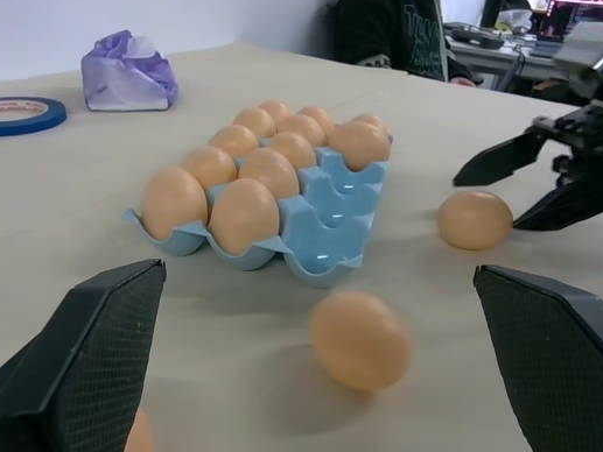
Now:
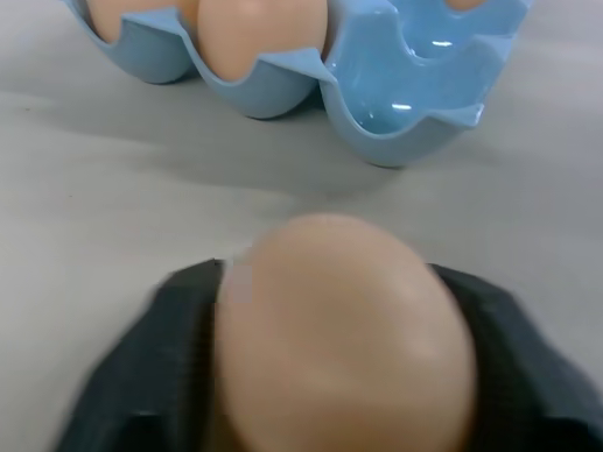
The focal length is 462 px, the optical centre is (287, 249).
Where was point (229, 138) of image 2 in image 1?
[241, 280]
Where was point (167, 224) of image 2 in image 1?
[234, 332]
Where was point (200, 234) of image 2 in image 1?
[254, 333]
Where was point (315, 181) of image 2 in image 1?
[297, 295]
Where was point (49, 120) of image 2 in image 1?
hidden
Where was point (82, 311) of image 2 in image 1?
[222, 379]
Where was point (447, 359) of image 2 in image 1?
[392, 347]
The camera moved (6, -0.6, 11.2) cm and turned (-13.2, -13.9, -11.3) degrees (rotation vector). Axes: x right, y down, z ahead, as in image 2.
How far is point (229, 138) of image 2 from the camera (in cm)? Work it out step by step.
Same point in image 1: (241, 280)
Lens distortion: small
With the camera's turn undone = (241, 280) rotated by (13.2, 13.9, 11.3) degrees = (359, 174)
Disparity in x = 359 - 229 = 130 px
Pixels from centre = 359 - 287 = 72 px
Depth = (focal length * move right - pixels from centre * move ahead) / disparity = (462 * 6 - 72 * 11.2) / 130 = (2772 - 806.4) / 130 = 1965.6 / 130 = 15.1 cm
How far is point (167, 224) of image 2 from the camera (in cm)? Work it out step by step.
Same point in image 1: (234, 332)
Lens distortion: small
With the camera's turn undone = (234, 332) rotated by (13.2, 13.9, 11.3) degrees = (342, 224)
Disparity in x = 342 - 167 = 175 px
Pixels from centre = 342 - 287 = 55 px
Depth = (focal length * move right - pixels from centre * move ahead) / disparity = (462 * 6 - 55 * 11.2) / 175 = (2772 - 616) / 175 = 2156 / 175 = 12.3 cm
